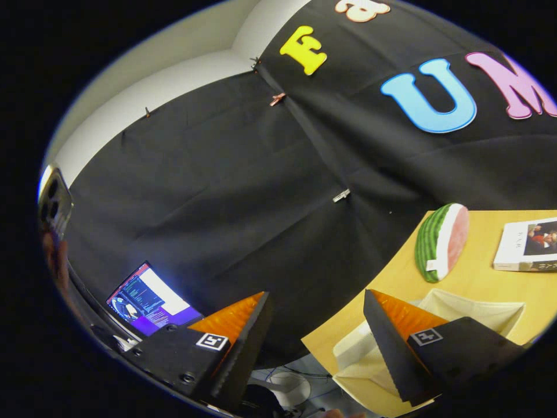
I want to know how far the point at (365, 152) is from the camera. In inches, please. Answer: approximately 31.9 inches
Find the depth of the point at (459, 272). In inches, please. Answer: approximately 12.2 inches
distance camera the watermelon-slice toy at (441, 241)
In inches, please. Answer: approximately 13.9 inches
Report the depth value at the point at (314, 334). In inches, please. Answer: approximately 20.9 inches
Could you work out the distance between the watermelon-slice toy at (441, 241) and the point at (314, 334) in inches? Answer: approximately 21.8 inches
